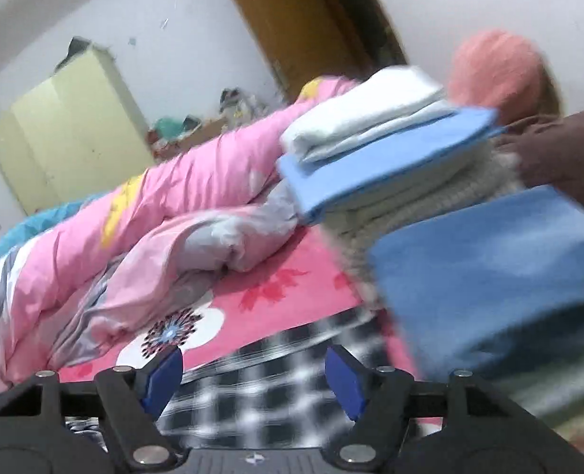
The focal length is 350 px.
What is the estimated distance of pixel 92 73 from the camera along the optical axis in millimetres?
1822

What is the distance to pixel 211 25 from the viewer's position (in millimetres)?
2138

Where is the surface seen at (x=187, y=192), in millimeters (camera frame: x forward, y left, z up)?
(576, 173, 77)

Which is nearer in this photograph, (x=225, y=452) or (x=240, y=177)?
(x=225, y=452)

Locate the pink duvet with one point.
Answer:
(126, 246)

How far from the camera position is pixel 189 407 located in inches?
12.64

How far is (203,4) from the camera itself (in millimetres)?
2065

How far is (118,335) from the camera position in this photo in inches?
18.99

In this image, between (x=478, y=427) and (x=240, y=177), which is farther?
(x=240, y=177)

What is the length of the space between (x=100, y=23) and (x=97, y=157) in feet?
3.536

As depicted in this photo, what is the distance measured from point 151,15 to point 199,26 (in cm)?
37.6

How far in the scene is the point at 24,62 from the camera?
1669 mm

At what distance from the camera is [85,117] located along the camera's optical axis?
1896 mm

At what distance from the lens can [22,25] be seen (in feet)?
5.893

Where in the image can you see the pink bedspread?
(282, 289)

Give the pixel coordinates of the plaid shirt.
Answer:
(258, 384)

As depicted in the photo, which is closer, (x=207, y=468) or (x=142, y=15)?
(x=207, y=468)

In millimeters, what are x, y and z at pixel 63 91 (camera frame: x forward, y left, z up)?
(1789, 1417, 977)

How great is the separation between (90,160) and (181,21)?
1.172 metres

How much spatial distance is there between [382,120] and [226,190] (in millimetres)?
329
